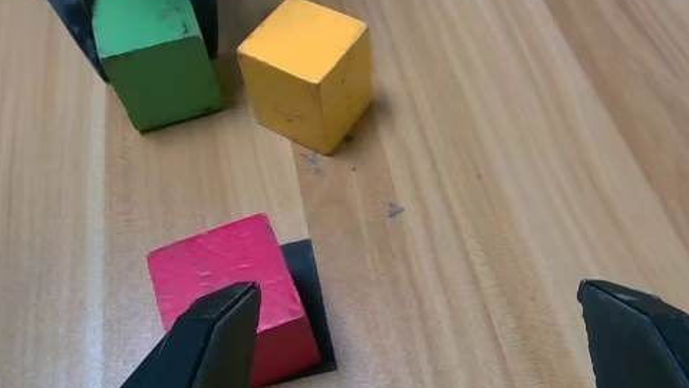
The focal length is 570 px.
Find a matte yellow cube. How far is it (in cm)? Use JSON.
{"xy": [306, 58], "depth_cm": 21.8}
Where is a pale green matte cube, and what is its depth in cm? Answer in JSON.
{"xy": [157, 63], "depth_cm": 23.0}
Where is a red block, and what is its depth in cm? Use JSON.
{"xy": [240, 252], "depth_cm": 17.9}
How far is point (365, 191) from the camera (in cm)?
23.5
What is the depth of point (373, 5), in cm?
29.8
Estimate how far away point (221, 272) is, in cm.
17.6
